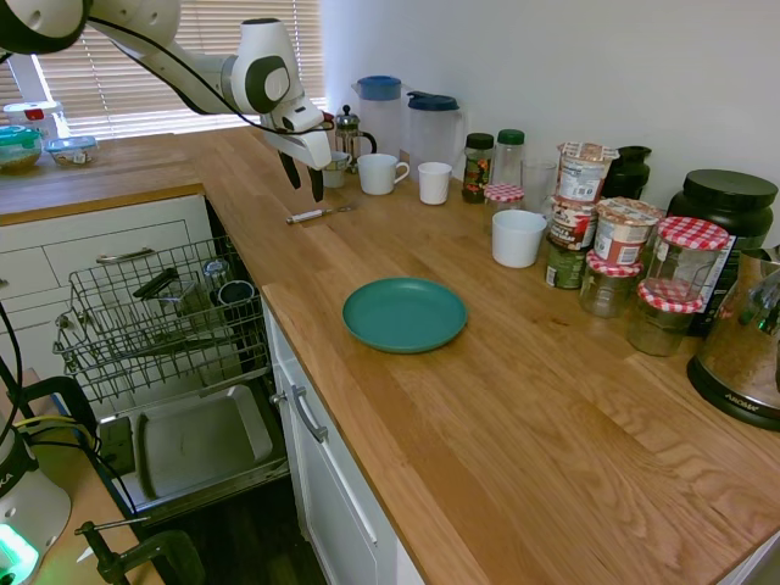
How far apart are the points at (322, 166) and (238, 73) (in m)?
0.218
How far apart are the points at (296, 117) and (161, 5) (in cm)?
31.3
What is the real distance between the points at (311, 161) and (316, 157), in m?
0.024
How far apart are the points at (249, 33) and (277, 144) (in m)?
0.237
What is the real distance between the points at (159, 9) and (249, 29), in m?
0.235
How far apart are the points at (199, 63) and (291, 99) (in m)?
0.159
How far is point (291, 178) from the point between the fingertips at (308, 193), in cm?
4.9
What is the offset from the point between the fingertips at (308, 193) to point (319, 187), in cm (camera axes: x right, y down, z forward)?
3.2, -0.1, -5.5
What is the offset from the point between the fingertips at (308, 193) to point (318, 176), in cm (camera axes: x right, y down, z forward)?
3.3, -1.8, -7.7
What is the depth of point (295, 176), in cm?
102.9
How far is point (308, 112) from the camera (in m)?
0.852
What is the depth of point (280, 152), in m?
0.991
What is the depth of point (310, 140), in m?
0.854
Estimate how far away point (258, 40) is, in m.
0.754
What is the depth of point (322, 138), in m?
0.867
